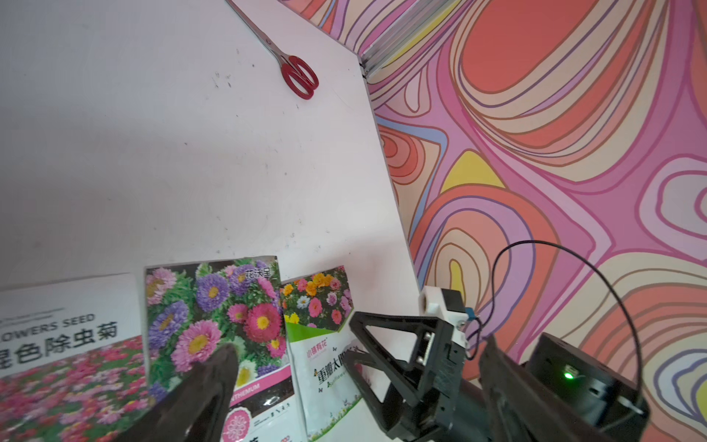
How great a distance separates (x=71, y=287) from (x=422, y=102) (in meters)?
0.575

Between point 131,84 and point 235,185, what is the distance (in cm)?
11.4

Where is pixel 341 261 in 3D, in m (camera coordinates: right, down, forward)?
(-0.018, 0.057, 0.341)

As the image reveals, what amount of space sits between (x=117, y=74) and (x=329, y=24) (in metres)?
0.419

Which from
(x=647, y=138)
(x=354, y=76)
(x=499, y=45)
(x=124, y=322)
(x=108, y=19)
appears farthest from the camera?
(x=354, y=76)

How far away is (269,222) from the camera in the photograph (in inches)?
10.98

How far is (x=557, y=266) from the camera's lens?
392 millimetres

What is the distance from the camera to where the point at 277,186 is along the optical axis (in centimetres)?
29.9

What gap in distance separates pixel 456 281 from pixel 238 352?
414 millimetres

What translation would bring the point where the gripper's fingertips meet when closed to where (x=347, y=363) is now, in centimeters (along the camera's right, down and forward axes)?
(-0.9, 11.0, 19.6)

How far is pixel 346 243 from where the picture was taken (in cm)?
35.7

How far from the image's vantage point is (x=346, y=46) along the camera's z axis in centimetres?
56.6

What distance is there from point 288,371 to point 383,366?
0.101 m

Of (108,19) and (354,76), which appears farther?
(354,76)

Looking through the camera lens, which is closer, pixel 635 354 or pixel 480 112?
pixel 635 354

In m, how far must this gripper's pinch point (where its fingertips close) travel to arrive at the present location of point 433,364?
0.136

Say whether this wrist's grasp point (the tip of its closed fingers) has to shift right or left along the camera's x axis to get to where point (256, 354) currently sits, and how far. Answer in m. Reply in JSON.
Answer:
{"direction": "left", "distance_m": 0.093}

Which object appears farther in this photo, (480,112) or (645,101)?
(480,112)

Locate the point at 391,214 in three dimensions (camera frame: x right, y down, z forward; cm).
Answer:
(7.1, -0.6, 47.3)

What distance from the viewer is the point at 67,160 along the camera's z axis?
0.580 ft

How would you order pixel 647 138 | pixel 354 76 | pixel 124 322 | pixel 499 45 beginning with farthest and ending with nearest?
1. pixel 354 76
2. pixel 499 45
3. pixel 647 138
4. pixel 124 322

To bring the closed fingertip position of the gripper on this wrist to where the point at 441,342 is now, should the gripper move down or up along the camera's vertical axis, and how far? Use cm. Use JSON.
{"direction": "down", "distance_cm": 4.9}

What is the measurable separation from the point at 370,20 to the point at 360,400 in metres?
0.641

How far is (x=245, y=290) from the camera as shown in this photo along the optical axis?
24.1cm

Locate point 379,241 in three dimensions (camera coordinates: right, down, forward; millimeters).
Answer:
(41, 38, 419)

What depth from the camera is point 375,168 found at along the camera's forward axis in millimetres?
474

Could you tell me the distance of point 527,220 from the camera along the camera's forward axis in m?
0.417
